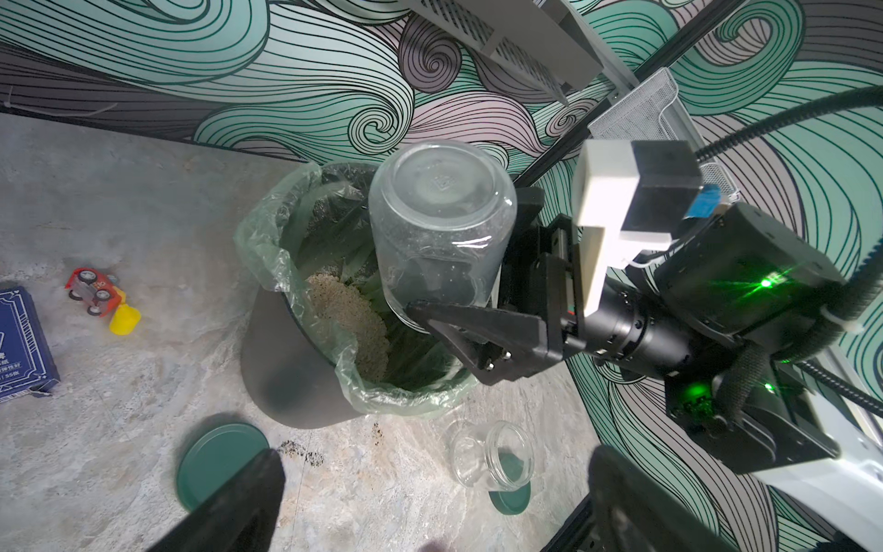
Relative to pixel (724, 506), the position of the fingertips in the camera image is higher.
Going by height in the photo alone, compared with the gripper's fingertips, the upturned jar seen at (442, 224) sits higher.
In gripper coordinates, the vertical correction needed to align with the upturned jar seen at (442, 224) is 4 cm up.
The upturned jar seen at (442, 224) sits 10 cm from the gripper's fingertips.
